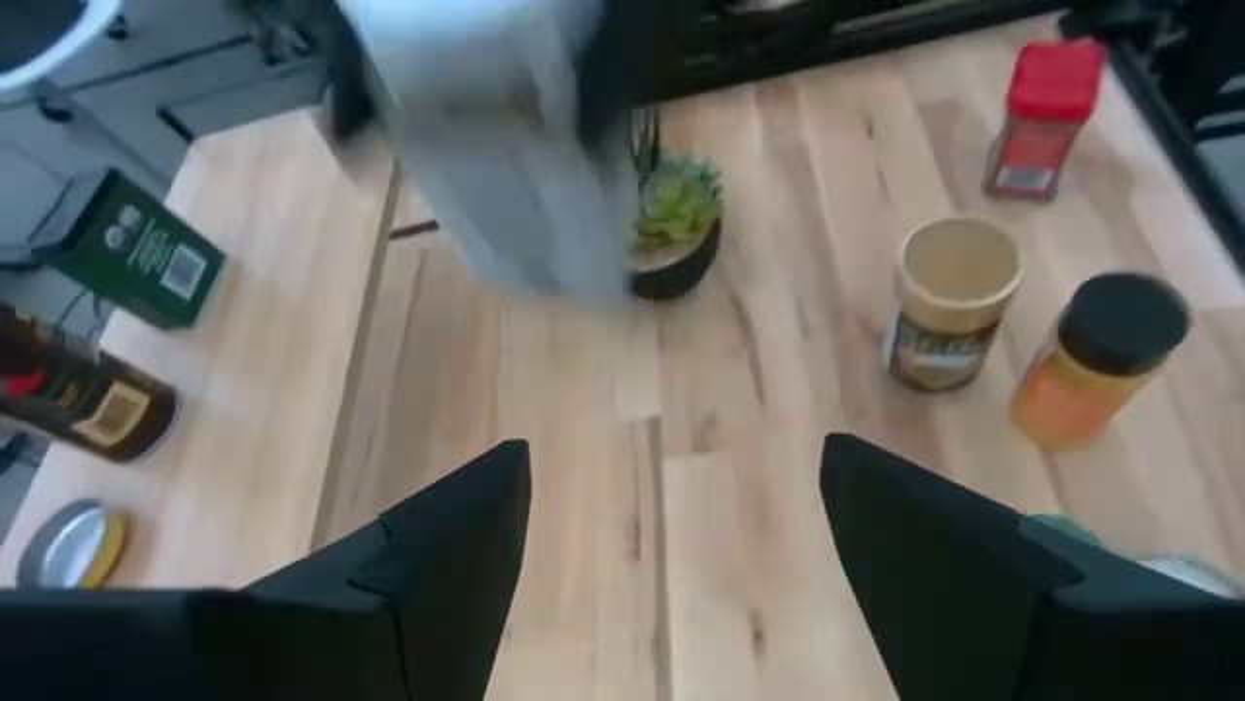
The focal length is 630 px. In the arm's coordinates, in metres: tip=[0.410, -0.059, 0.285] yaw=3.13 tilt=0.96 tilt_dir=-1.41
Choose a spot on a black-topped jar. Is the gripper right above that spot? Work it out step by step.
Black-topped jar: pixel (1121, 328)
Where the gripper would land: (776, 678)
Gap right in the picture ~ 0.172 m
Gap up in the picture ~ 0.119 m
Picture right, in the arm's axes = (cos(yaw), sin(yaw)) = (cos(3.13), sin(3.13)) = (-1.000, 0.012)
Picture up, in the arm's axes = (-sin(yaw), cos(yaw)) = (-0.012, -1.000)
Move = gap right * picture right + gap up * picture up = 0.172 * (-1.000, 0.012) + 0.119 * (-0.012, -1.000) = (-0.173, -0.117) m
New position = tip + move = (0.410, -0.059) + (-0.173, -0.117) = (0.237, -0.176) m
Distance to move = sqrt((-0.173)**2 + (-0.117)**2) = 0.209 m
Lined up (within 0.02 m)? 0.209 >= 0.02, so no
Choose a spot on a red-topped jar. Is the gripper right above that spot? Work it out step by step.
Red-topped jar: pixel (1057, 76)
Where the gripper would land: (776, 678)
Gap right in the picture ~ 0.218 m
Gap up in the picture ~ 0.316 m
Picture right, in the arm's axes = (cos(yaw), sin(yaw)) = (cos(3.13), sin(3.13)) = (-1.000, 0.012)
Picture up, in the arm's axes = (-sin(yaw), cos(yaw)) = (-0.012, -1.000)
Move = gap right * picture right + gap up * picture up = 0.218 * (-1.000, 0.012) + 0.316 * (-0.012, -1.000) = (-0.222, -0.313) m
New position = tip + move = (0.410, -0.059) + (-0.222, -0.313) = (0.188, -0.372) m
Distance to move = sqrt((-0.222)**2 + (-0.313)**2) = 0.384 m
Lined up (within 0.02 m)? 0.384 >= 0.02, so no
